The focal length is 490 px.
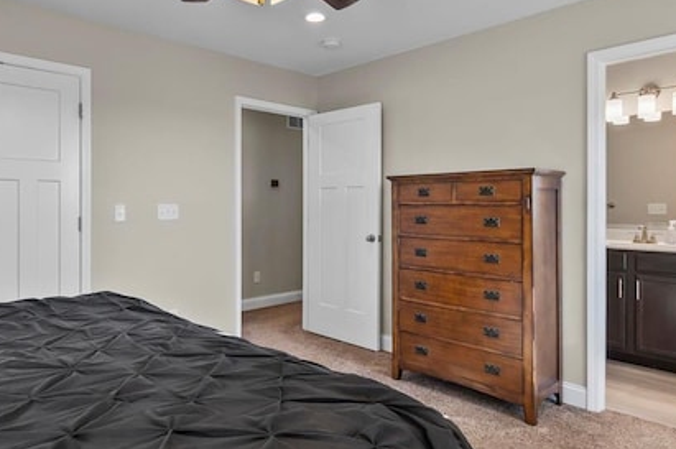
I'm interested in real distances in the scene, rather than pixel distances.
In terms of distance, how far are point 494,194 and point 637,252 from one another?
1587mm

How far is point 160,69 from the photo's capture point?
354 cm

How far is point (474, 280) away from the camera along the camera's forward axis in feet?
10.1

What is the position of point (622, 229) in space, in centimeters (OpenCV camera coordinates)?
(244, 3, 443)

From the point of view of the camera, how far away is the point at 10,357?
135 cm

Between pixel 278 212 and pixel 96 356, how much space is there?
471 centimetres

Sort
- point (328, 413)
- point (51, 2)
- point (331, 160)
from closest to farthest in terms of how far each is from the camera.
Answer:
point (328, 413), point (51, 2), point (331, 160)

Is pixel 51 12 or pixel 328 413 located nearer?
pixel 328 413

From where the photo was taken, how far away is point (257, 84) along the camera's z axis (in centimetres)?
417

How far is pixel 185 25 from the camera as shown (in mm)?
3256

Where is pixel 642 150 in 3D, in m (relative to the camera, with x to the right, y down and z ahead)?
(2.59, -0.65, 4.36)

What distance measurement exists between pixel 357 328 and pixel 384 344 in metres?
0.27

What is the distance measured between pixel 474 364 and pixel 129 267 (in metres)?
2.41

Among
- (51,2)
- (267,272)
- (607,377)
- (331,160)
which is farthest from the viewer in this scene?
(267,272)

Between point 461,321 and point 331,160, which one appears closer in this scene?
point 461,321

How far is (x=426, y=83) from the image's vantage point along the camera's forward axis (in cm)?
384

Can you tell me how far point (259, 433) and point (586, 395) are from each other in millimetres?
2784

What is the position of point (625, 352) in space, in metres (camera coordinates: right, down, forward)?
(2.16, 0.96, 3.92)

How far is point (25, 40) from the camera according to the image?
2.89 meters

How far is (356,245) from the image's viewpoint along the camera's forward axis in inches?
170

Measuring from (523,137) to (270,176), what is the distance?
10.9 feet

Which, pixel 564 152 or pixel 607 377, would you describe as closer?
pixel 564 152

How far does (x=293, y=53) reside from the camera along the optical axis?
3.94m
